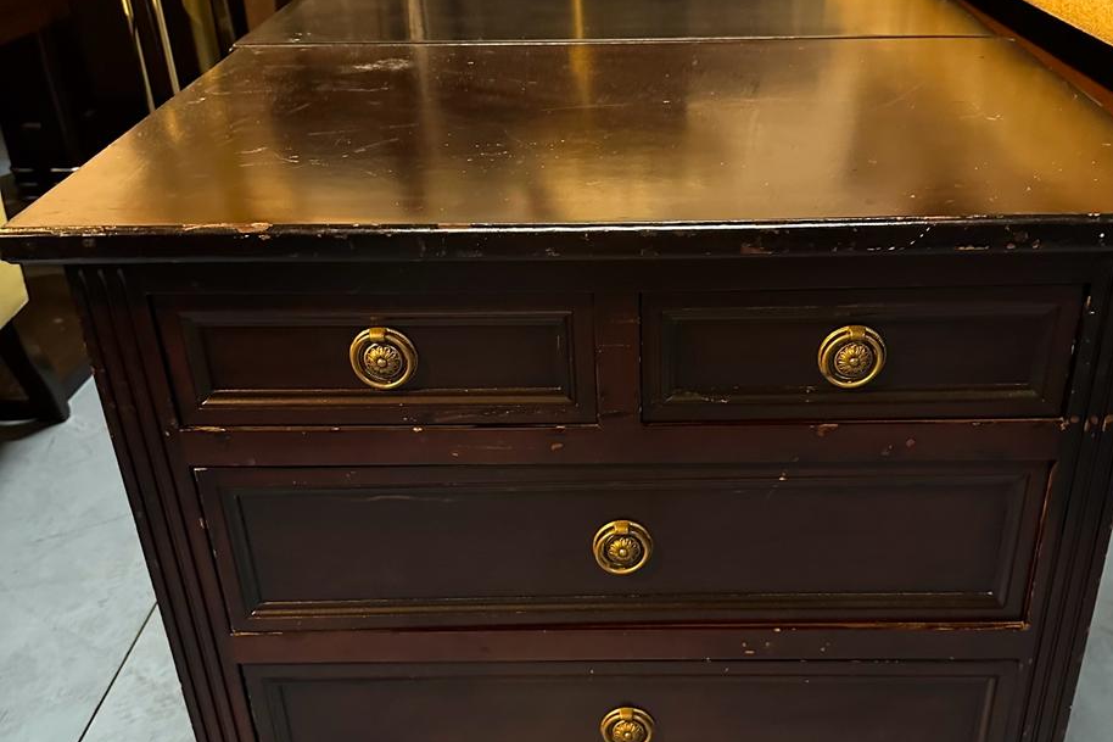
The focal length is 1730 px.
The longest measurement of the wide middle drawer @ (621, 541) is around 0.60 m.
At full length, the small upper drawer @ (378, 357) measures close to 0.29 m.
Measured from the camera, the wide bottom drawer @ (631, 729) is 1.35 m away.
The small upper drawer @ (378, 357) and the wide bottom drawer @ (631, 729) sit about 0.37 m from each other.
